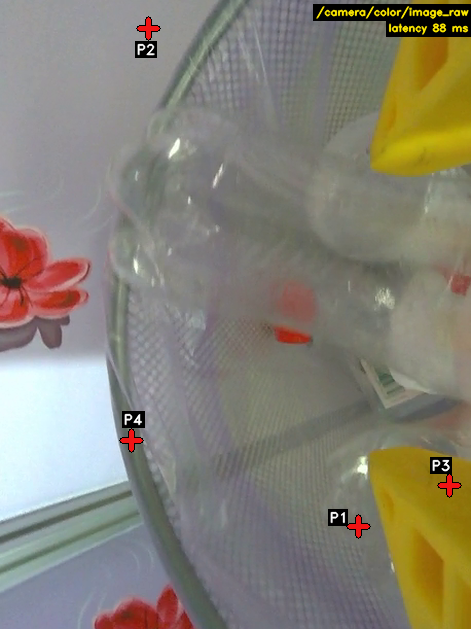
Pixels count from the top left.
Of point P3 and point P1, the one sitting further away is point P1.
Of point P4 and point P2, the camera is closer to point P4.
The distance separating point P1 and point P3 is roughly 99 millimetres.
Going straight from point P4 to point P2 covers 295 millimetres.
